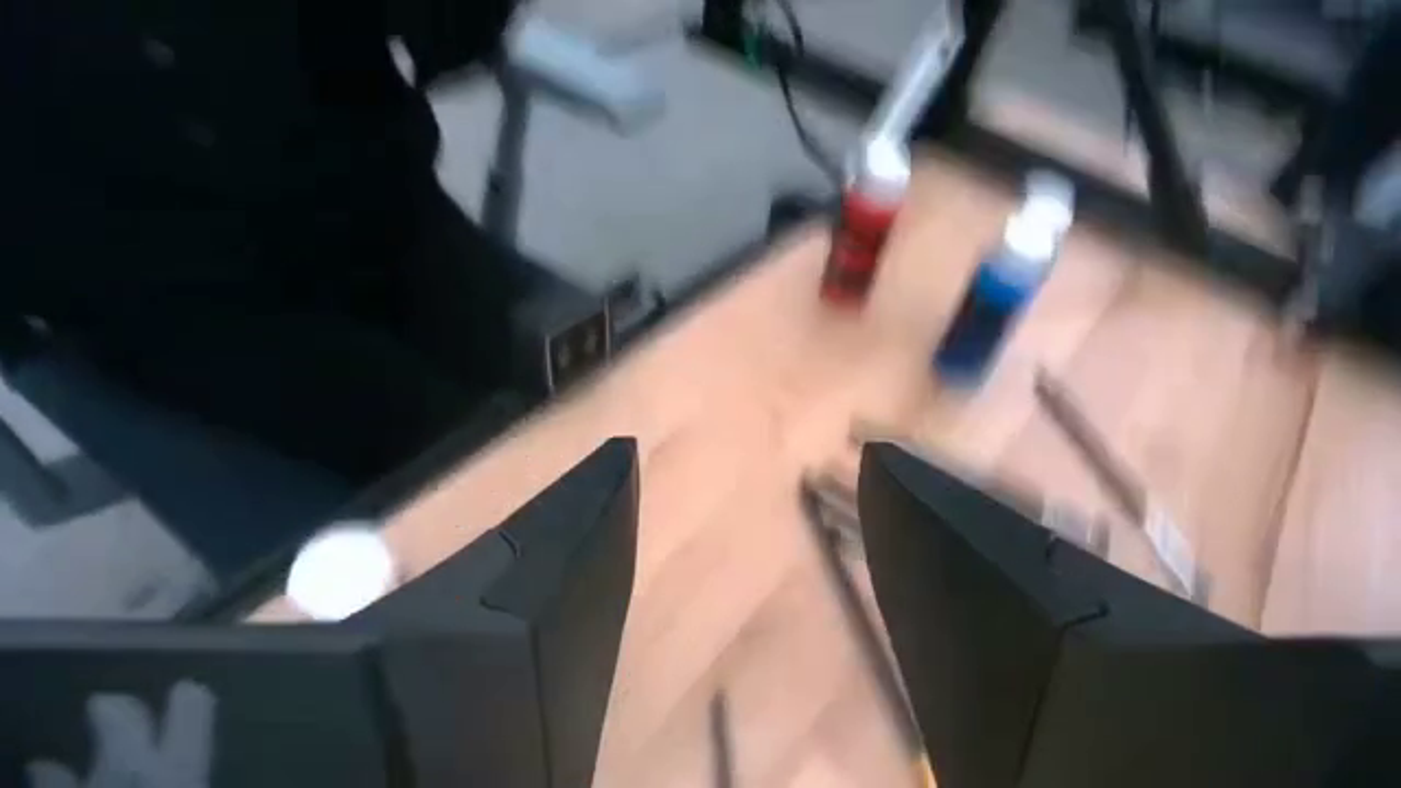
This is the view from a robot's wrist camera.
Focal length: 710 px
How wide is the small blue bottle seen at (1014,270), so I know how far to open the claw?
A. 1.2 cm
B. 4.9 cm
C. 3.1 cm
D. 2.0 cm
C
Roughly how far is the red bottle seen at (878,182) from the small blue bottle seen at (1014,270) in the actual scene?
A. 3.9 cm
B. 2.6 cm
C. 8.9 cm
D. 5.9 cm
C
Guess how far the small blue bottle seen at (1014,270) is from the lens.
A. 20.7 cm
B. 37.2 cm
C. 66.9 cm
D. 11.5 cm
B
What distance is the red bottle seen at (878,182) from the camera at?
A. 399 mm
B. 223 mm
A
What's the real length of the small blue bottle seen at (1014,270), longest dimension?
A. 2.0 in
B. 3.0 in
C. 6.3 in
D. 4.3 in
D
